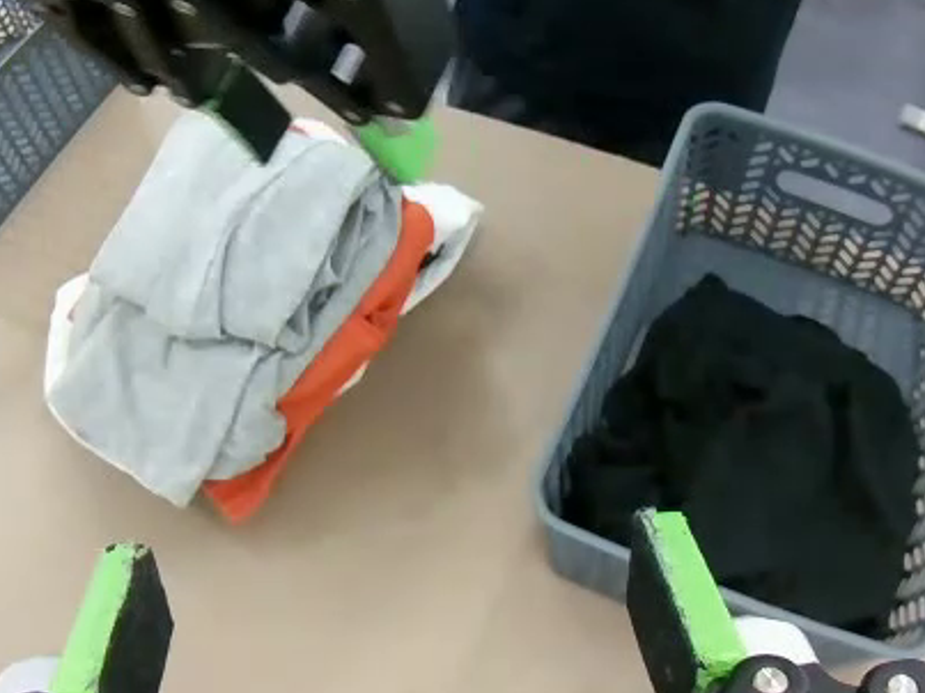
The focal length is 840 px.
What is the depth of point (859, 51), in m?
1.956
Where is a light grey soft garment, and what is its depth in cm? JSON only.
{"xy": [237, 262], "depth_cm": 49.0}
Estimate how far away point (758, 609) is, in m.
0.366
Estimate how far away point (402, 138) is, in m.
0.249
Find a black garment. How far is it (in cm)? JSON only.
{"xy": [747, 423], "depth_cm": 46.4}
